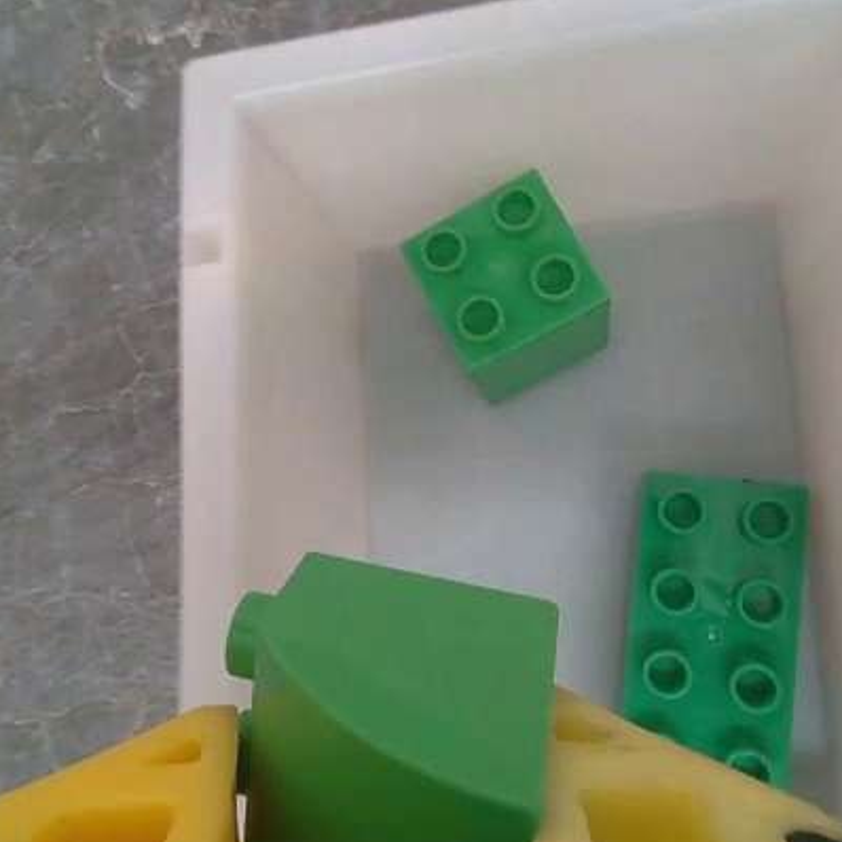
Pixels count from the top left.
Operator: The studs-up green brick near (x=510, y=284) width?
Robot: 1.2 inches
Operator: please estimate depth for the studs-up green brick near (x=510, y=284)
Robot: 6.5 inches
